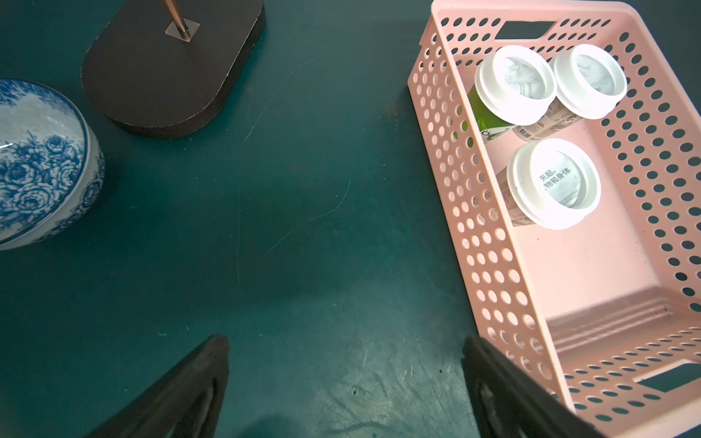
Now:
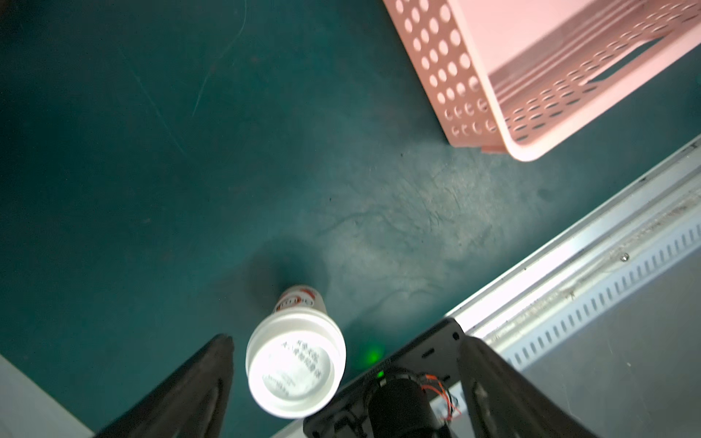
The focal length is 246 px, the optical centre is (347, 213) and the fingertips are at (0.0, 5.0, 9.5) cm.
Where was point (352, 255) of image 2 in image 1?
out of view
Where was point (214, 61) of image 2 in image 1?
[304, 221]
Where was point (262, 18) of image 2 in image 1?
[354, 207]
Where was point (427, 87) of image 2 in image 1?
[473, 300]
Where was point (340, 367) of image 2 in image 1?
out of view
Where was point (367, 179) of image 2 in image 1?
[399, 383]
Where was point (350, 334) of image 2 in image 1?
out of view
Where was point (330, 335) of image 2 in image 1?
out of view
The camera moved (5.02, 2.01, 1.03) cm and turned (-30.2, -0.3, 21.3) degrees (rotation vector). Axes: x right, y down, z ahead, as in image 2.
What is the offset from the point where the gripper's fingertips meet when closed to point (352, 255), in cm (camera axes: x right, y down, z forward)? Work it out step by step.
Match in image 1: out of view, so can't triangulate
Depth by eye ≈ 23.9 cm
Right of the camera ≈ 0.6 cm
Down from the camera ≈ 3.9 cm
Offset = (right, down, depth) - fingertips = (0.6, 3.9, 23.9) - (0.0, 5.0, 9.5) = (0.6, -1.1, 14.4) cm
Between the fingers? no
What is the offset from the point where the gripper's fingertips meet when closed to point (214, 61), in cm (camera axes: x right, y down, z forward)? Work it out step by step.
Match in image 1: (304, 221)
Lens distortion: small
Without the rotation = (304, 221) rotated by (30.2, 0.3, -21.3) degrees = (281, 102)
Shift in x = 281 - 214 = 67 px
Pixels from centre = 281 - 347 = -66 px
Depth = (focal length × move right - pixels from centre × move ahead) / shift = (246 × 5.02 - (-66) × 1.03) / 67 = (1234.92 - (-67.98)) / 67 = 1302.9 / 67 = 19.4 cm
Right of the camera ≈ -10.5 cm
Down from the camera ≈ -11.2 cm
Offset = (right, down, depth) - fingertips = (-10.5, -11.2, 19.4) - (0.0, 5.0, 9.5) = (-10.5, -16.2, 9.9) cm
Between the fingers? no
